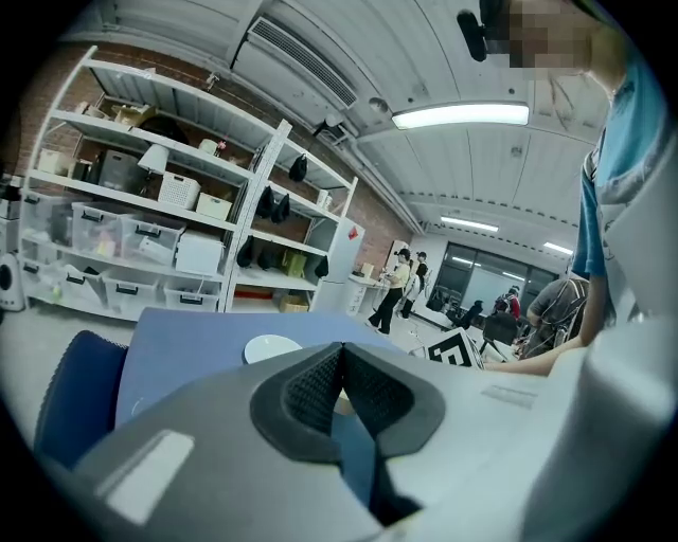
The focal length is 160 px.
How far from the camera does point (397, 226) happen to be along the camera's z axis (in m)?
4.125

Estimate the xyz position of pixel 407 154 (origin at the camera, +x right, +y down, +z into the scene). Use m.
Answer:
(1.007, -1.751, 2.036)

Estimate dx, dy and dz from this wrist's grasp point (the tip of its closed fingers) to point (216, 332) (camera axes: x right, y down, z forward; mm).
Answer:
(-329, 114, 223)

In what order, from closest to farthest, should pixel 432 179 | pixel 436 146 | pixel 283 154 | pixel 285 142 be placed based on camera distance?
pixel 285 142
pixel 283 154
pixel 436 146
pixel 432 179

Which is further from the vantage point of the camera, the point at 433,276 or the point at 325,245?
the point at 433,276

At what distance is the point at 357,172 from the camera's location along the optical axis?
98.30 inches

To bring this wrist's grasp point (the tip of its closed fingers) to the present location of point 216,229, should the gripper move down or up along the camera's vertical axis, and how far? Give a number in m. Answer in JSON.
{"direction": "up", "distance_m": 0.460}

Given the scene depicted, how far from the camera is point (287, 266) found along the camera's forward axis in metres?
1.853

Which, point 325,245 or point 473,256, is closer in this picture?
point 325,245

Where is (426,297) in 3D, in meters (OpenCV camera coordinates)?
(2.568, 0.906, 4.455)

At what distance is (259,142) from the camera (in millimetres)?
1195

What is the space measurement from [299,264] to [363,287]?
4.334 ft

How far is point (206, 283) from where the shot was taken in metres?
1.061

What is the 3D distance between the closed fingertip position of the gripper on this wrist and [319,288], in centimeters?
180.9

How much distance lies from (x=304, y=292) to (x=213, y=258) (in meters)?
1.218

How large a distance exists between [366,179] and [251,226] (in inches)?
79.73

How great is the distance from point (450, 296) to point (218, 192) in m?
5.595

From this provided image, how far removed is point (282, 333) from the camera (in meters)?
0.457

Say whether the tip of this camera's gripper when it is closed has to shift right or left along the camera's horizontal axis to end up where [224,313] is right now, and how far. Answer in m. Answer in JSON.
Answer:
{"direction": "left", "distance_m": 0.376}

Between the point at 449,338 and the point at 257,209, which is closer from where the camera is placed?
the point at 449,338

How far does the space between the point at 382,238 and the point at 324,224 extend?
213.8 cm

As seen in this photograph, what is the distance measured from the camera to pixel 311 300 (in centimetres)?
189.3

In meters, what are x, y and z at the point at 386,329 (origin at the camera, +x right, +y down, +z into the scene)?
(0.791, 1.095, 2.668)

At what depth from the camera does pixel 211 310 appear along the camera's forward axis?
1.024 meters

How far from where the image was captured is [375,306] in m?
3.328

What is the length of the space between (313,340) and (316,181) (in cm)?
197.6

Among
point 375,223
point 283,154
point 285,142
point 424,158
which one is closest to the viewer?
point 285,142
